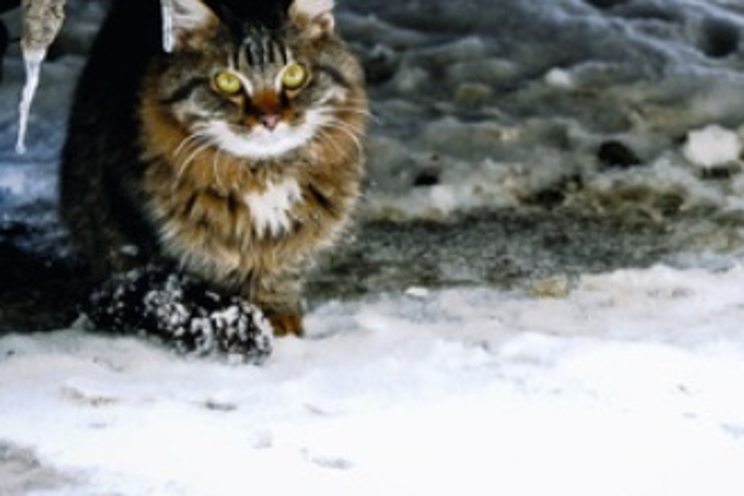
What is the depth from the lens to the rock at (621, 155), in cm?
390.2
